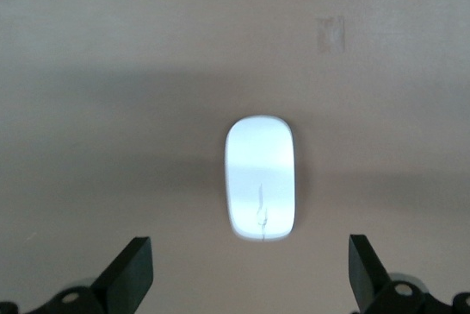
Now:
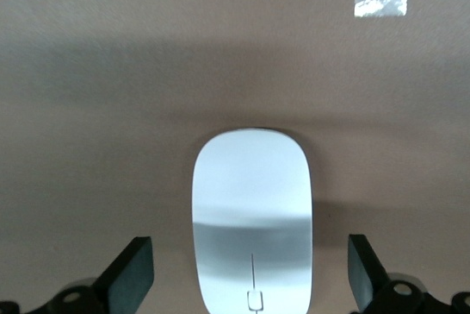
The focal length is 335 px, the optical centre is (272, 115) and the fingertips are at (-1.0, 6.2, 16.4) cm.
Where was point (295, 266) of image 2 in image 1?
[285, 198]
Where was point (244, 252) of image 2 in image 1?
[255, 187]
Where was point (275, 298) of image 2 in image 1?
[273, 216]
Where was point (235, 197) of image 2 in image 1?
[251, 155]
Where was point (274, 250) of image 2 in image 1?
[272, 188]
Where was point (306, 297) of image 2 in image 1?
[291, 217]
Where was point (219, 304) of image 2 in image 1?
[240, 219]
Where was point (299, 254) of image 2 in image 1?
[287, 191]
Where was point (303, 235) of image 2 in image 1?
[289, 177]
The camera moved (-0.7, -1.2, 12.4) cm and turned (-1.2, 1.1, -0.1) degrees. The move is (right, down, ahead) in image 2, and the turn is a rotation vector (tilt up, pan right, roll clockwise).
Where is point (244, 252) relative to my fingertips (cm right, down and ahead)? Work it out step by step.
Same point in image 1: (255, 187)
Lens distortion: small
With the camera's turn undone = (255, 187) rotated by (1.2, -1.1, 0.1) degrees = (249, 180)
Parallax in y = 180 - 252 = -72 px
Pixels from centre = 180 - 115 = 65 px
Depth = (focal length * move down - pixels from centre * move ahead) / parallax = (335 * (-1.2) - 65 * 12.4) / (-72) = (-402 - 806) / (-72) = -1208 / (-72) = 16.8 cm
Right of the camera = (x - centre x) * depth / focal length = (244 - 272) * 16.8 / 335 = -1.4 cm
Down from the camera = (y - centre y) * depth / focal length = (252 - 115) * 16.8 / 335 = 6.9 cm
Offset = (right, down, depth) - fingertips = (-1.4, 6.9, 16.8) - (-1.0, 6.2, 16.4) = (-0.4, 0.7, 0.4) cm
Would closing now pinch that exact spot? yes
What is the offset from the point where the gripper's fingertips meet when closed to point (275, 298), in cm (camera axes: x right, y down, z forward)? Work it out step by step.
Same point in image 1: (273, 216)
Lens distortion: small
With the camera's turn undone = (273, 216) rotated by (1.2, -1.1, 0.1) degrees = (266, 208)
Parallax in y = 208 - 298 = -90 px
Pixels from centre = 208 - 115 = 93 px
Depth = (focal length * move down - pixels from centre * move ahead) / parallax = (335 * (-1.2) - 93 * 12.4) / (-90) = (-402 - 1153.2) / (-90) = -1555.2 / (-90) = 17.3 cm
Right of the camera = (x - centre x) * depth / focal length = (275 - 272) * 17.3 / 335 = 0.2 cm
Down from the camera = (y - centre y) * depth / focal length = (298 - 115) * 17.3 / 335 = 9.5 cm
Offset = (right, down, depth) - fingertips = (0.2, 9.5, 17.3) - (-1.0, 6.2, 16.4) = (1.2, 3.3, 0.9) cm
Would closing now pinch that exact spot? no
